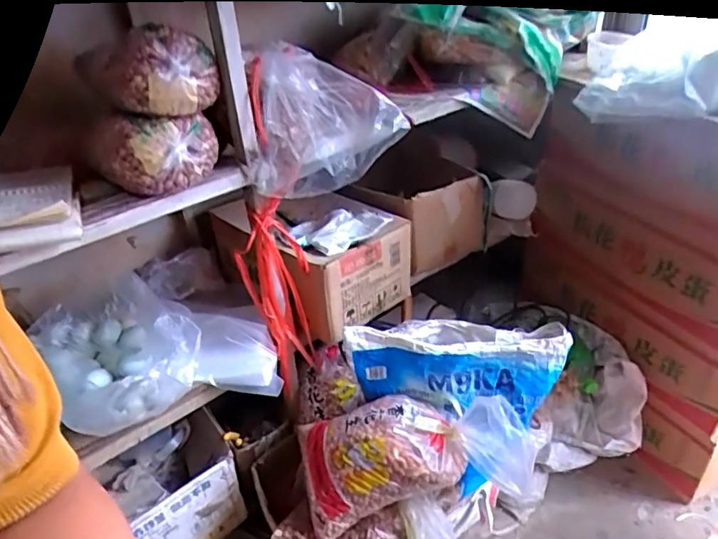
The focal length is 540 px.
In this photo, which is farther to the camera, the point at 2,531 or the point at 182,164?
the point at 182,164

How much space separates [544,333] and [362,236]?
0.394 m

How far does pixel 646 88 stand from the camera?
3.051ft

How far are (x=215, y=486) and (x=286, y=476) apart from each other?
0.187 m

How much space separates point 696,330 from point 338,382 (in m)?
0.713

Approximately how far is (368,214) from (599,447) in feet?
2.477

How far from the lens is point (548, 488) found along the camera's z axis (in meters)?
1.338

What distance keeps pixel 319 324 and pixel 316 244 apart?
0.524 ft

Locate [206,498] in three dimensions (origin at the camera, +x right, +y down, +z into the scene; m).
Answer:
(-0.297, 0.446, 1.052)

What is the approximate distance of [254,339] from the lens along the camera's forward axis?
0.965 m

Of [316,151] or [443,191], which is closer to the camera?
[316,151]

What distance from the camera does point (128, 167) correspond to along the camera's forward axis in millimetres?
729

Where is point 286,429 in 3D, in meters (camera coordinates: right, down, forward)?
(-0.157, 0.345, 1.162)

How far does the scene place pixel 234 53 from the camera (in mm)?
747

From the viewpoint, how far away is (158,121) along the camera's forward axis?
72.6 centimetres

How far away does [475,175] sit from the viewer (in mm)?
1171

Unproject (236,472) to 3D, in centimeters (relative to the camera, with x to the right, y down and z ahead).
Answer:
(-25.0, 41.2, 109.7)

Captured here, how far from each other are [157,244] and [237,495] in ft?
1.867

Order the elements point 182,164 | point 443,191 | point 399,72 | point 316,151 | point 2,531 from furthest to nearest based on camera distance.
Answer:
point 399,72 → point 443,191 → point 316,151 → point 182,164 → point 2,531

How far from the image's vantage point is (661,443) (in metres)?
1.246

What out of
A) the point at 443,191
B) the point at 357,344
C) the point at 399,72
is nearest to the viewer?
the point at 357,344

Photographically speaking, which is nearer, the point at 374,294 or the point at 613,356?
the point at 374,294

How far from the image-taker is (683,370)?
112.4cm
